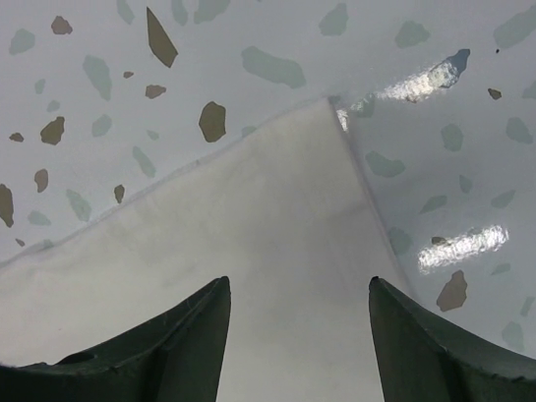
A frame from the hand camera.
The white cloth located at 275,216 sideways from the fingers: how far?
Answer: Left: 1.2 centimeters
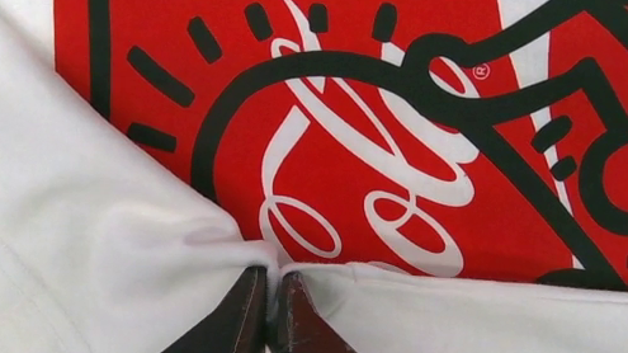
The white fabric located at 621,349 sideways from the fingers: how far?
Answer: Right: 11.6 centimeters
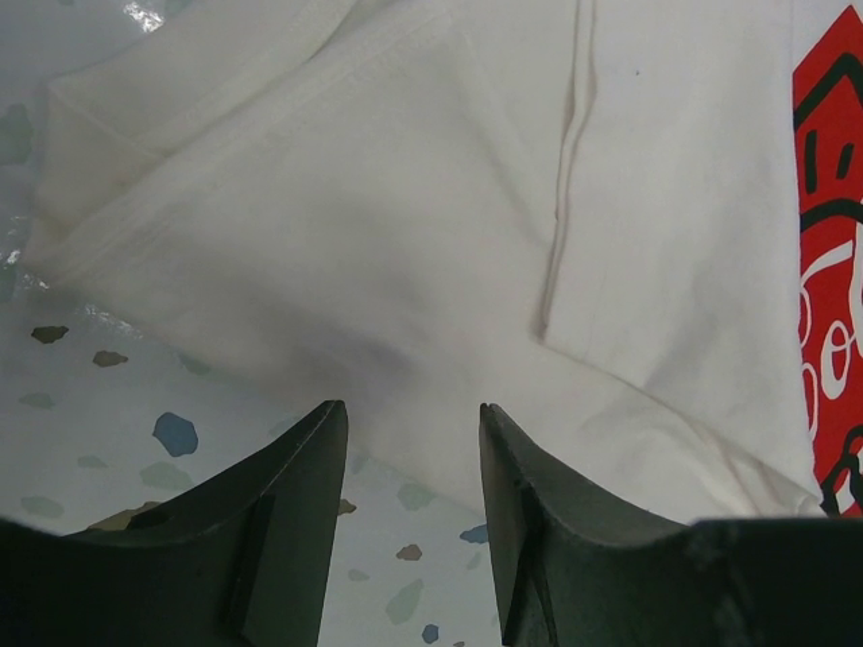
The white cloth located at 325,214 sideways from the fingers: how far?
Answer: Left: 2.7 centimeters
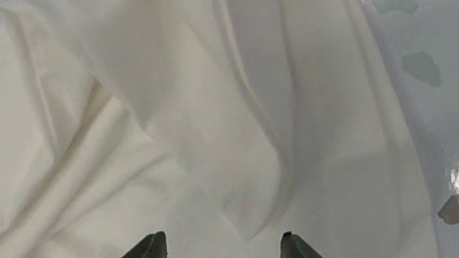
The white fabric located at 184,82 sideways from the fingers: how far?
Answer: Left: 1.4 centimeters
